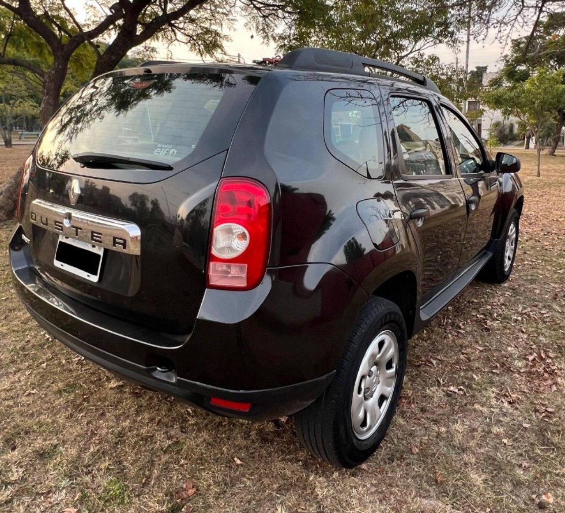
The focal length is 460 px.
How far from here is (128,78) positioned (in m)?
2.21

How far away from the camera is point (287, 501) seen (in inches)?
78.9

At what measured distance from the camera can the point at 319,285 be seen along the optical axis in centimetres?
171

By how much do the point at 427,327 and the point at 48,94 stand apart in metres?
7.20

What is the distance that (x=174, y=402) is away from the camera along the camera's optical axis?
262cm

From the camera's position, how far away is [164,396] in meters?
2.67

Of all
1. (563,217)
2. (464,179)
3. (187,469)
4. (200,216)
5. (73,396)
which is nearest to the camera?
(200,216)

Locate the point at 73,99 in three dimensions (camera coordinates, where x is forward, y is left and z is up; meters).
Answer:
(2.44, 1.12, 0.84)

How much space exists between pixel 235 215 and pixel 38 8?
992 cm

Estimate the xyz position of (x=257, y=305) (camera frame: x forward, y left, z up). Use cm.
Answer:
(161, 9, -17)

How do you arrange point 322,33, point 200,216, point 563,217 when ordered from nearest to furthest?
1. point 200,216
2. point 563,217
3. point 322,33

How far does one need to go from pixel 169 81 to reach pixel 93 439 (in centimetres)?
179

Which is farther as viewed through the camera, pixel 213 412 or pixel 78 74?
pixel 78 74

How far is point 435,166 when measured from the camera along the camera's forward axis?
9.47ft

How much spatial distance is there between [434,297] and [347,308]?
1.34 metres

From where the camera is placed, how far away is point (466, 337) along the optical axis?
362 centimetres

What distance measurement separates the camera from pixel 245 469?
2174 mm

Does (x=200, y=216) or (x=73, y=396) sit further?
(x=73, y=396)

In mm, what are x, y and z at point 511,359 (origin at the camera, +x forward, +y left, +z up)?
(3312, -1660, -745)

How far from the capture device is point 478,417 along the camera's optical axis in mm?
2617

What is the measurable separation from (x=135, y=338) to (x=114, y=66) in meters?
7.86

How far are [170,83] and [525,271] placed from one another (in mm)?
4721

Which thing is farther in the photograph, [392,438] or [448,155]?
[448,155]
